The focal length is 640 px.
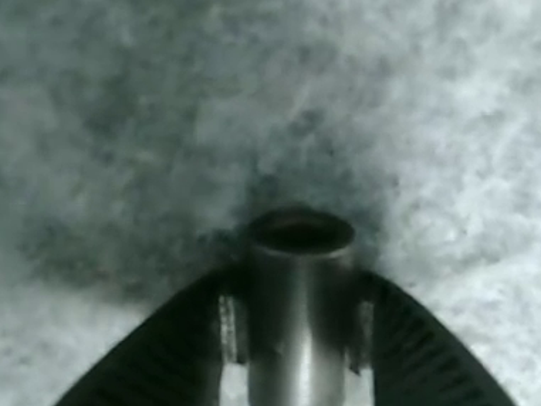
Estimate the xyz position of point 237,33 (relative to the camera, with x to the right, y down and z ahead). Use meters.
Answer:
(-0.005, -0.026, 0.098)

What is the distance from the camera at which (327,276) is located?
4.14 inches

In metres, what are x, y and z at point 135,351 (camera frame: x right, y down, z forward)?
(-0.019, 0.021, 0.097)

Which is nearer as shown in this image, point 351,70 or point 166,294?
point 351,70

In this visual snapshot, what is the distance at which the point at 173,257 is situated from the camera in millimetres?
116

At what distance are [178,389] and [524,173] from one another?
6.4cm

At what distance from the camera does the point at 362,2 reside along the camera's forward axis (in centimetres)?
9.4

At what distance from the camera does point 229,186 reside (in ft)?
0.360

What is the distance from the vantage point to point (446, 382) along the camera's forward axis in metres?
0.094

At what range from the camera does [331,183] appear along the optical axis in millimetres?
108

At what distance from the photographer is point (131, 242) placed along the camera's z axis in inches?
4.54

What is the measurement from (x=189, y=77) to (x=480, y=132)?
0.048 metres

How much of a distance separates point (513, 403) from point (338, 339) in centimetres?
3.2

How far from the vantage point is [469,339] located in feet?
0.390

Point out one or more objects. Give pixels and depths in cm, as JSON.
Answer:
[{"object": "dark sleeve", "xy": [300, 315], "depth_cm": 10.7}]

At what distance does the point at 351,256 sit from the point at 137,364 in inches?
1.48
